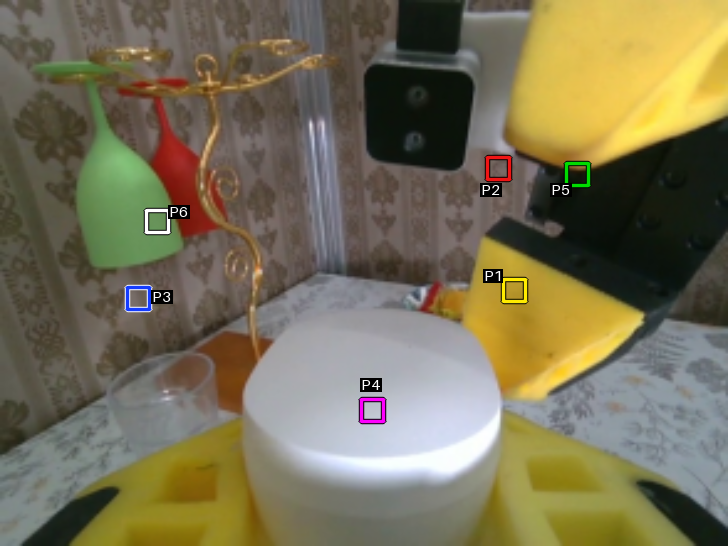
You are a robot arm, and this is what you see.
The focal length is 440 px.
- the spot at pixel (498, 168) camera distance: 27 inches
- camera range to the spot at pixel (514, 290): 6 inches
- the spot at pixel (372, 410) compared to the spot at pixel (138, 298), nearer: the spot at pixel (372, 410)
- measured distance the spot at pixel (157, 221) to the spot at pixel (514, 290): 14 inches
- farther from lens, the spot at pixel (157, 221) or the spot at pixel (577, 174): the spot at pixel (157, 221)
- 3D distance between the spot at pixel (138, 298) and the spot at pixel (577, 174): 21 inches
